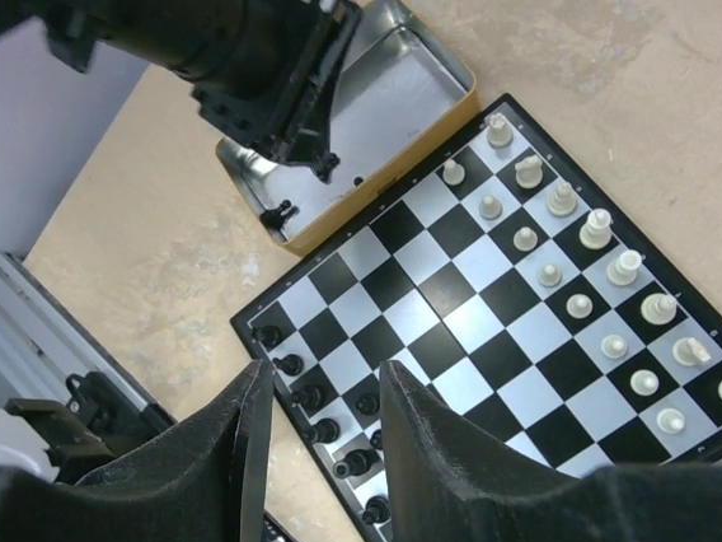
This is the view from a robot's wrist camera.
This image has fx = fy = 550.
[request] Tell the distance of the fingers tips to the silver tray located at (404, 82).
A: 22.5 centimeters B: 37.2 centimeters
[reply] B
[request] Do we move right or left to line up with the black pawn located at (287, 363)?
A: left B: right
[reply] A
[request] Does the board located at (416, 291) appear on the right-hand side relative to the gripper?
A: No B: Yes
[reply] B
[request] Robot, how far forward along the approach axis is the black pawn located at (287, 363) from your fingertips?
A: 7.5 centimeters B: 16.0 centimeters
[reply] B
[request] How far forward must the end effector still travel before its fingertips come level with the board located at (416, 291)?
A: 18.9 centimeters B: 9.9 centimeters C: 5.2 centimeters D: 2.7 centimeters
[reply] A
